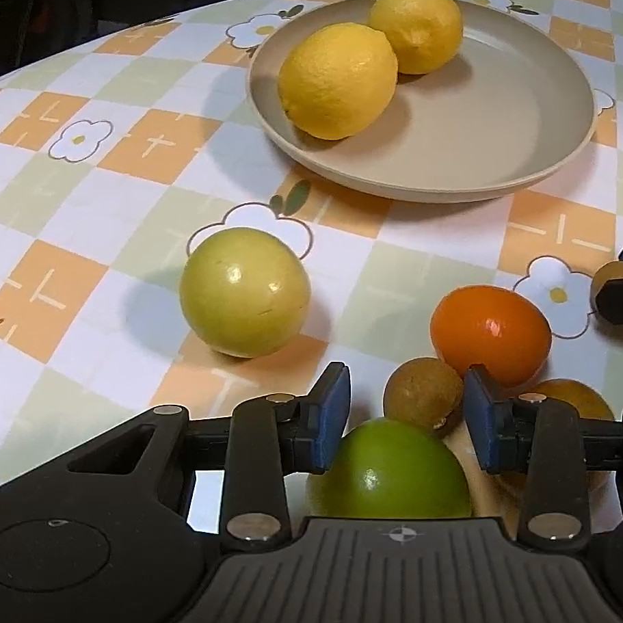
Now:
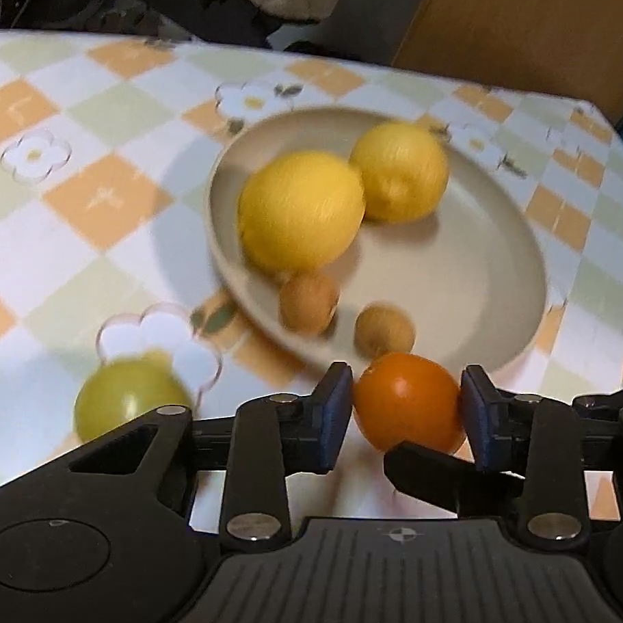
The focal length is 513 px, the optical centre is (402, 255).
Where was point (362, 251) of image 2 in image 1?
[409, 103]
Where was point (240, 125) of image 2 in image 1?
[258, 46]
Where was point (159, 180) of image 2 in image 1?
[201, 113]
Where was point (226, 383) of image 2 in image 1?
[320, 247]
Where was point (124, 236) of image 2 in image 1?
[185, 165]
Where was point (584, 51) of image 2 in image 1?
out of view
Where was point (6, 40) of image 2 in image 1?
[14, 75]
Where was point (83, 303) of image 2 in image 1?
[165, 229]
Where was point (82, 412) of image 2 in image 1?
[188, 292]
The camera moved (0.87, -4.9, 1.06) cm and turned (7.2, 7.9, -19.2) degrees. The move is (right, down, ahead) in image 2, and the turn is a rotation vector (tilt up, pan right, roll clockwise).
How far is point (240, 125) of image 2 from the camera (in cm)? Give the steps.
Same point in image 1: (258, 46)
Lens distortion: too large to triangulate
Depth by eye ≈ 31.9 cm
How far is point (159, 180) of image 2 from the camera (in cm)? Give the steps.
Same point in image 1: (201, 113)
Lens distortion: too large to triangulate
Depth by eye ≈ 26.2 cm
